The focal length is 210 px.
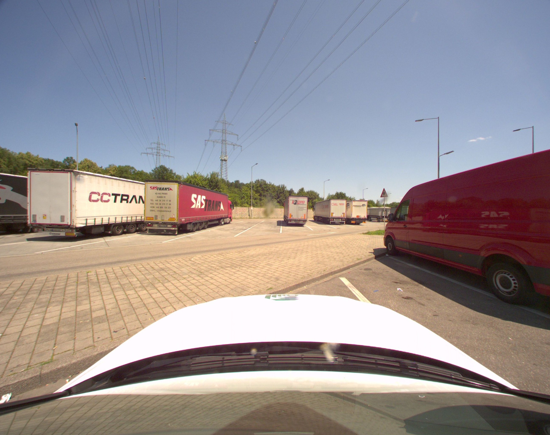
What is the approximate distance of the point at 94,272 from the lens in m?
5.03

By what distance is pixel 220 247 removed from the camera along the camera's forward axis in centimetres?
997

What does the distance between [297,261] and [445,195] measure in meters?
4.27

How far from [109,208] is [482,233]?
715 inches

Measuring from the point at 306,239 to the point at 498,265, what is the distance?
32.0 ft

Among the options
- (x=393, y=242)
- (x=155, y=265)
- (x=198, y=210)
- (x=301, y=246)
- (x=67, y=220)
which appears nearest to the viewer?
(x=155, y=265)

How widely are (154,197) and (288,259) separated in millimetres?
12892

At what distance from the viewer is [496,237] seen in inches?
148

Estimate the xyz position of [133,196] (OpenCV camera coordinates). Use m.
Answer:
(-11.15, -1.50, 15.81)

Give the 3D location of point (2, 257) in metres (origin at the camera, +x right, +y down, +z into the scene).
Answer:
(-10.80, 1.60, 8.03)

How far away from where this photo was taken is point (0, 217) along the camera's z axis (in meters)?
13.2

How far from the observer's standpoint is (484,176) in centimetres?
411

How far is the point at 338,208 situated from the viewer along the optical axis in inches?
1256

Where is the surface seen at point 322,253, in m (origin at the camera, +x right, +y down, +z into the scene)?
(1.64, 1.39, 7.77)

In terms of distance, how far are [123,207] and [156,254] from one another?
9541 millimetres

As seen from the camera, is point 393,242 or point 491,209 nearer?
point 491,209

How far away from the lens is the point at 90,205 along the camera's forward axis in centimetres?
1245

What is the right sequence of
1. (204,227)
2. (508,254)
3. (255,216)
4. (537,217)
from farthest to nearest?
1. (255,216)
2. (204,227)
3. (508,254)
4. (537,217)

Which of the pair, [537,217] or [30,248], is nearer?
[537,217]

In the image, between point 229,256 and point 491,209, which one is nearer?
point 491,209

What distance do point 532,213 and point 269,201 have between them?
54859 mm

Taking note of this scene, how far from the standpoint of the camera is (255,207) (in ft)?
170

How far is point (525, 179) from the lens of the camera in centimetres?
339
